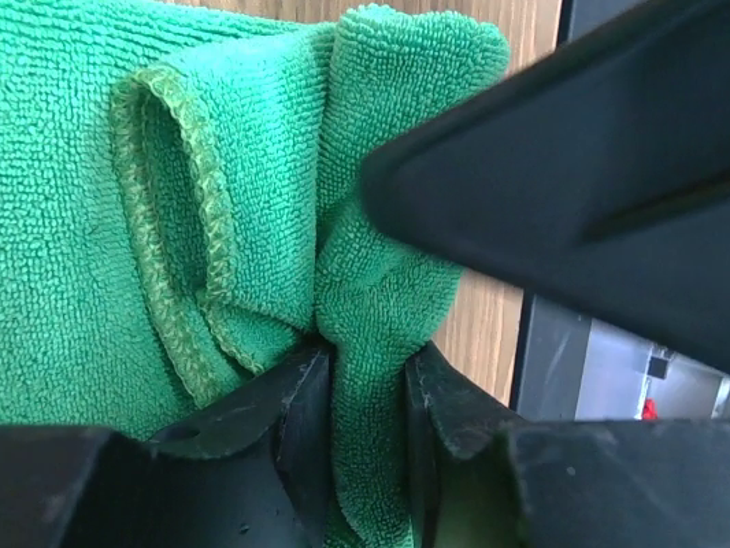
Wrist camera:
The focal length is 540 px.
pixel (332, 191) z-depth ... 112 millimetres.
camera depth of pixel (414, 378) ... 101 millimetres.
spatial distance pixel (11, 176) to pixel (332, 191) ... 56 millimetres.
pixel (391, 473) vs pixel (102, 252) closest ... Pixel (102, 252).
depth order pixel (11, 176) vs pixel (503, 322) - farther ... Pixel (503, 322).
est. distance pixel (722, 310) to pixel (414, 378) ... 53 millimetres.
